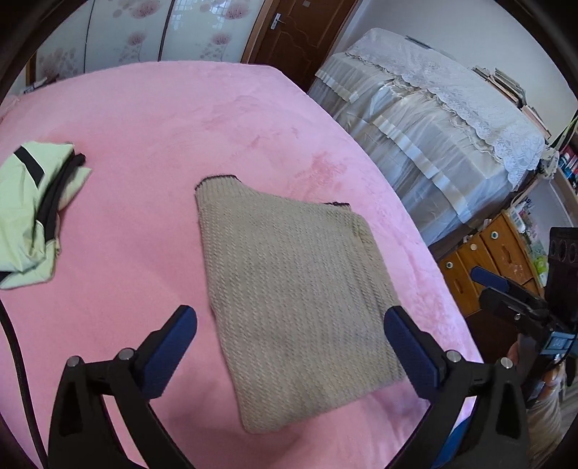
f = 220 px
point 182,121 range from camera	49 cm
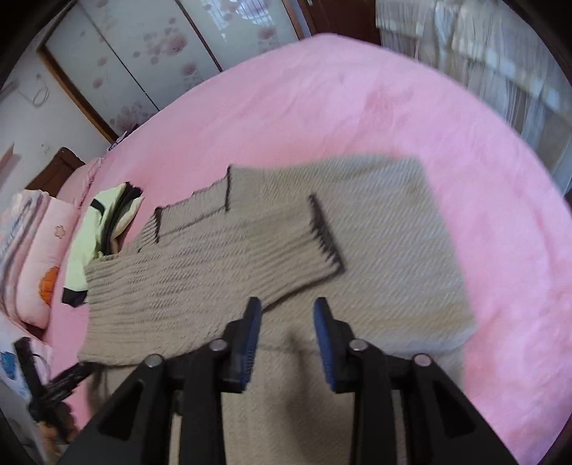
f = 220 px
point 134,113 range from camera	143 cm
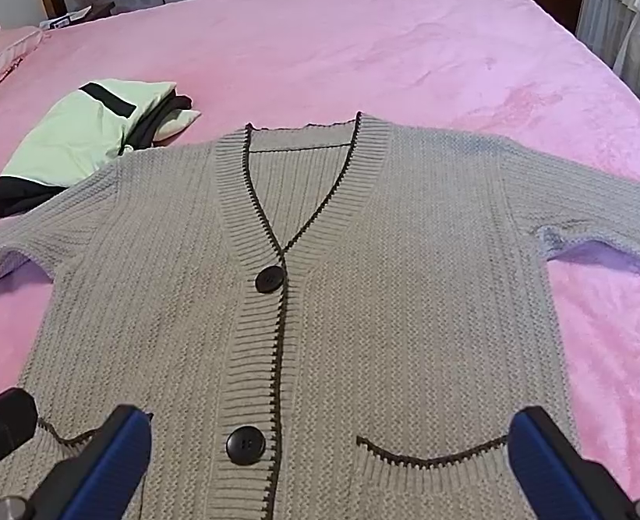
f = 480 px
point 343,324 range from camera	40 cm
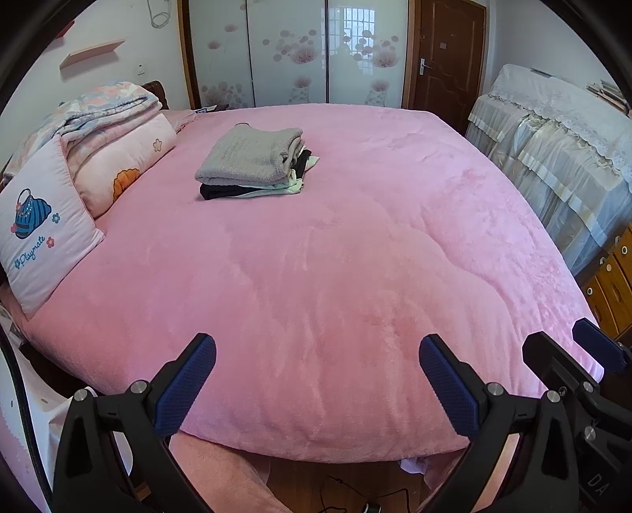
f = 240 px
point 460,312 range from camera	33 cm
